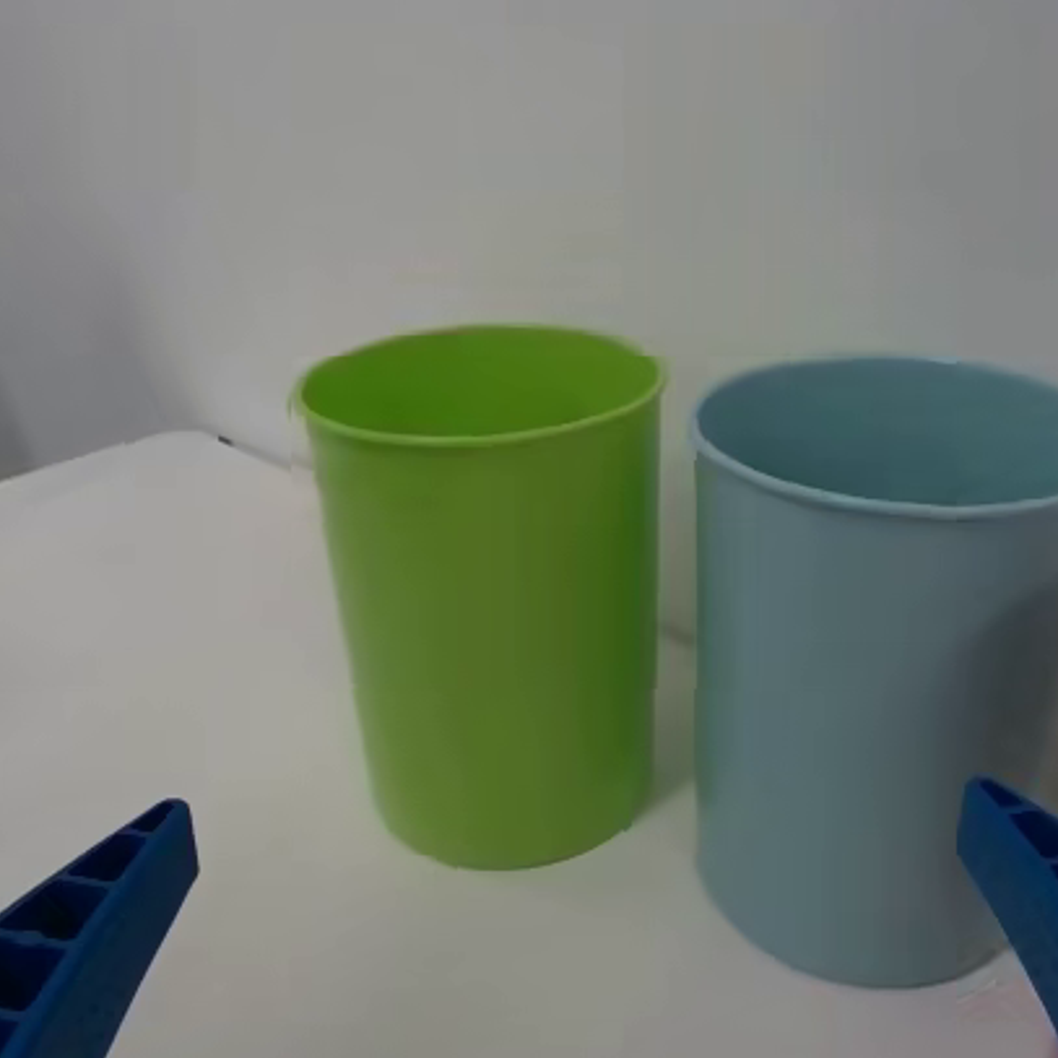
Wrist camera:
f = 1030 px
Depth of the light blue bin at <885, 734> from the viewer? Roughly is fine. 36 cm.
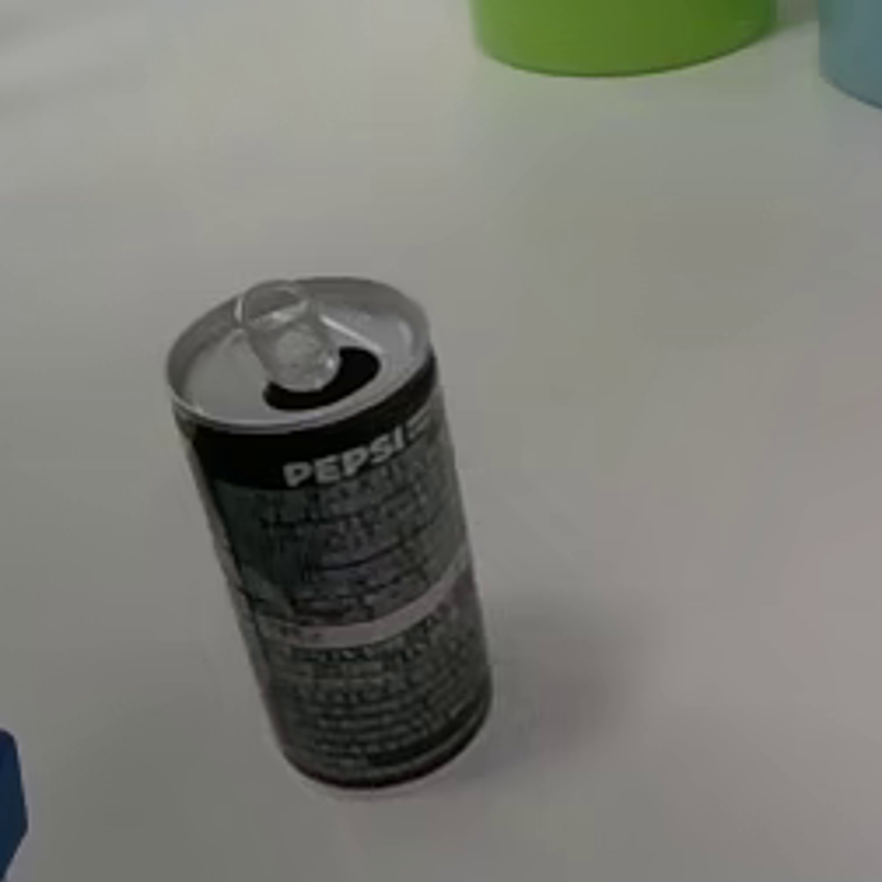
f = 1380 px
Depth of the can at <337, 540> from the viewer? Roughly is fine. 26 cm.
